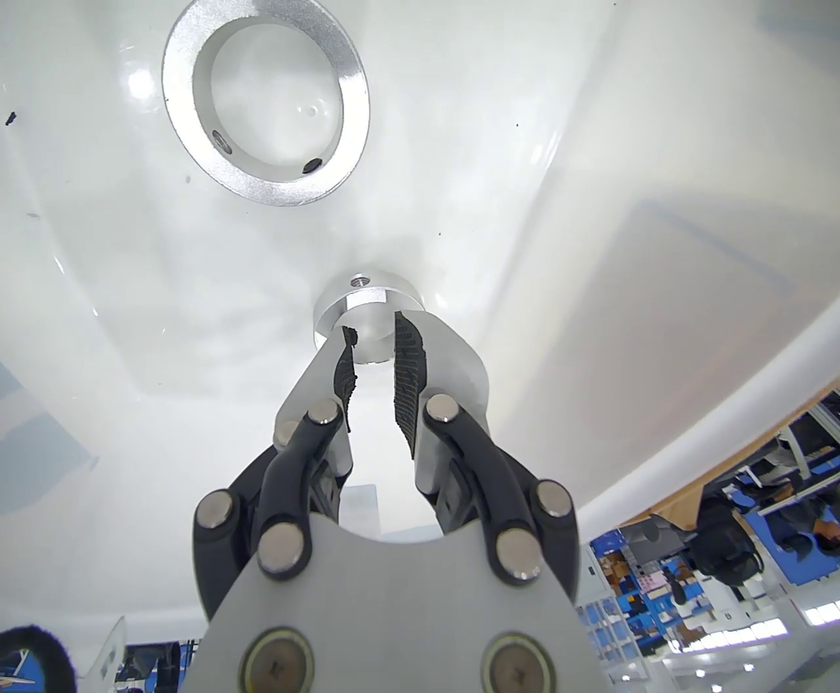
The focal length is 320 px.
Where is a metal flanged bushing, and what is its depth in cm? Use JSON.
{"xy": [205, 25], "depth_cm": 6.5}
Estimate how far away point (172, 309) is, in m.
0.128
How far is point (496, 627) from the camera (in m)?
0.049
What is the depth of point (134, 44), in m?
0.073
